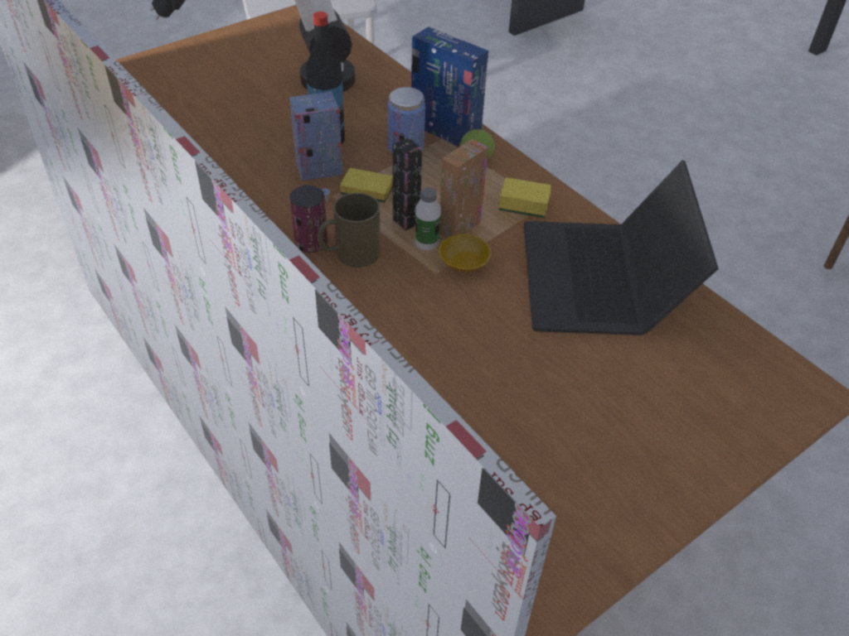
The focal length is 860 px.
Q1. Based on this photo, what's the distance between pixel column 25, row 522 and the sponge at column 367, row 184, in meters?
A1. 1.15 m

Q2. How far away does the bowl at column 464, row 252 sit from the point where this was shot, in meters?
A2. 1.70 m

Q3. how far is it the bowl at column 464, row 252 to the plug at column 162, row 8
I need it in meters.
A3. 0.86 m

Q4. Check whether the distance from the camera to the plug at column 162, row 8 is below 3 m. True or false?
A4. true

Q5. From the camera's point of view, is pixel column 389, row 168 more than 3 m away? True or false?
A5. false

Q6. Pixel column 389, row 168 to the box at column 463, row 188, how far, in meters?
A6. 0.30 m

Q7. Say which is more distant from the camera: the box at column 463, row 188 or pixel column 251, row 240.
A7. the box at column 463, row 188

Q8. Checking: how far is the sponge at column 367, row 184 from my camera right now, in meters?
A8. 1.81 m

